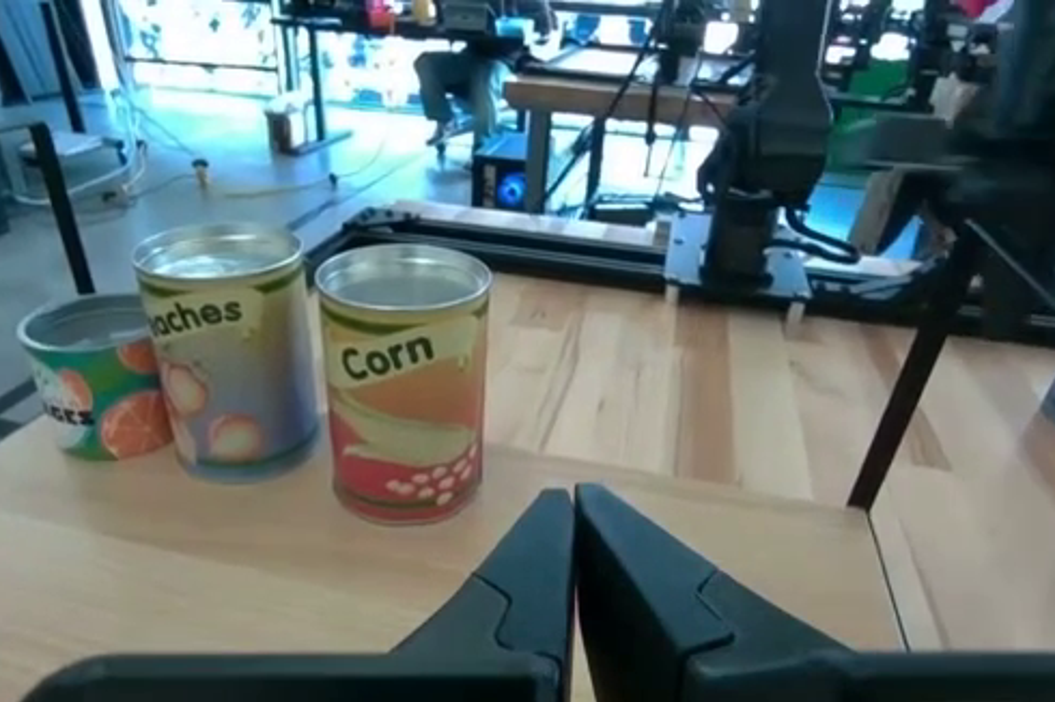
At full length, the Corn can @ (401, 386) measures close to 4.5 inches.
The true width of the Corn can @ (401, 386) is 2.4 inches.
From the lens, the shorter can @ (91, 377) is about 11.8 inches away.
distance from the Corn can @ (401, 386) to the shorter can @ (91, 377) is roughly 5.7 inches
